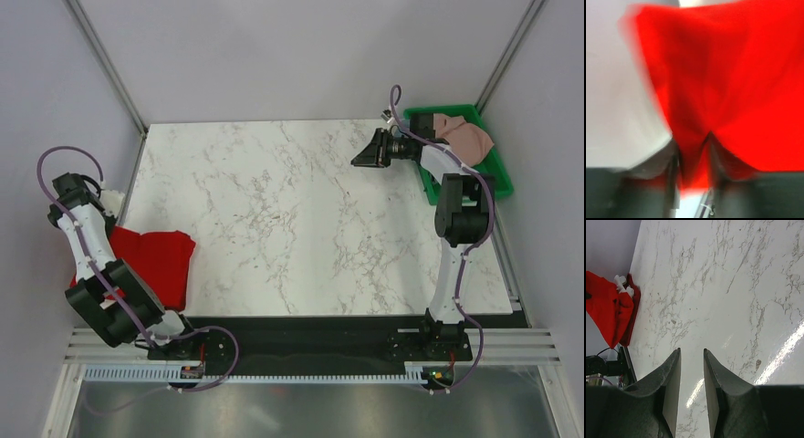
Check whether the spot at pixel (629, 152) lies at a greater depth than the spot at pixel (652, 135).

No.

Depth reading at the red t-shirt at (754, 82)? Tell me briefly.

0.193 m.

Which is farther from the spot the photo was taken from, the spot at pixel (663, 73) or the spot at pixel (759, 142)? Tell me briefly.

The spot at pixel (759, 142) is farther.

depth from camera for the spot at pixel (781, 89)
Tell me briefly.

0.201 m, roughly.

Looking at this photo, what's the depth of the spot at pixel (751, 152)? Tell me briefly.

Its depth is about 0.202 m.

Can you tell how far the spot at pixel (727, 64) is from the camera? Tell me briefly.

Estimated at 0.177 m.

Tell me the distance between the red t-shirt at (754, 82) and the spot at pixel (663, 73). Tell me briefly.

My estimate is 0.095 m.

